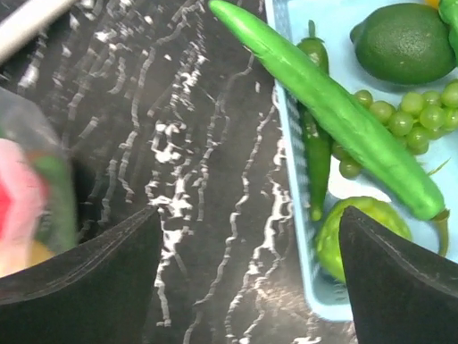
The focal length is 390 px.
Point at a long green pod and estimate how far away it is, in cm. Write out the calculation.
Pixel: (344, 117)
Edge pixels: (229, 2), (445, 219)
Size in pixels = √((445 − 229)² + (219 − 2)²) = 306 px
Physical size ≈ 24.0 cm
Distance = focal length × physical size ÷ size in pixels = 390 × 24.0 ÷ 306 = 30.6 cm
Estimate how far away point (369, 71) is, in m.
0.33
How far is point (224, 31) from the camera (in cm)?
39.4
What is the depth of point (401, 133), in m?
0.31
